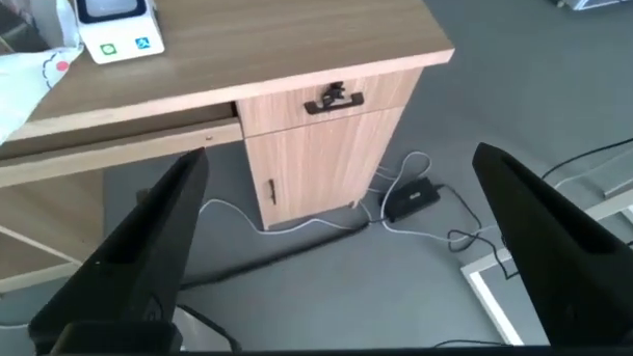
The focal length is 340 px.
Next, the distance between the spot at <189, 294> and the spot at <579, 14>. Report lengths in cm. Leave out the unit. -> 219.8
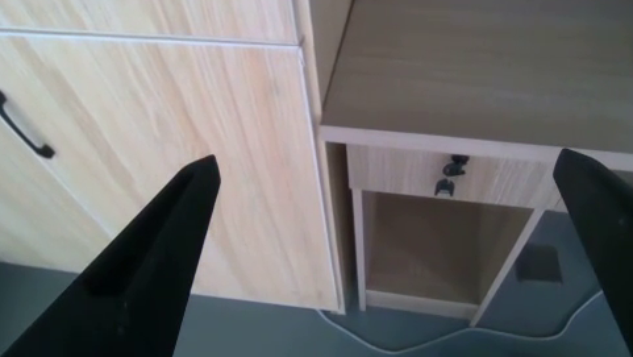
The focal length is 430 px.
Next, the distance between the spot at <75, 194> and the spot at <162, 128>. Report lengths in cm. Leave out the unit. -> 36.7
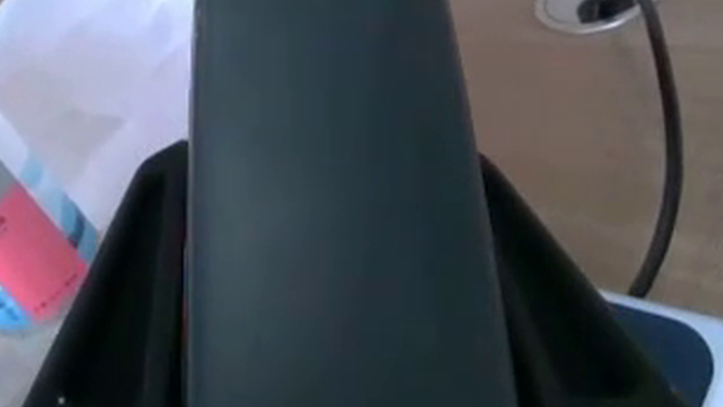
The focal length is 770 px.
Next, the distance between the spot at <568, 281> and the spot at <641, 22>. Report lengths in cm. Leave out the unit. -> 28.8
